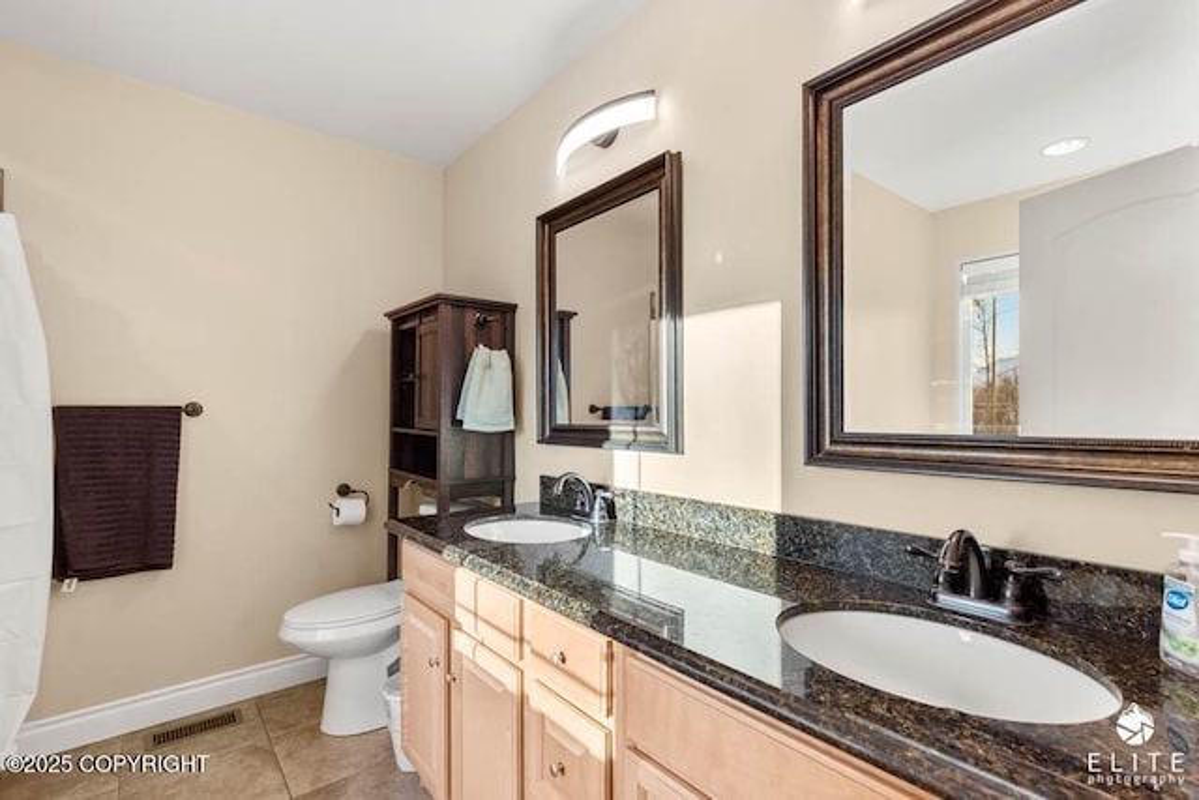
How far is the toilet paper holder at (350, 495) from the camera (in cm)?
261.1
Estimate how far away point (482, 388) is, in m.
2.148
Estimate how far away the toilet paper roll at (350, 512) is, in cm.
251.6
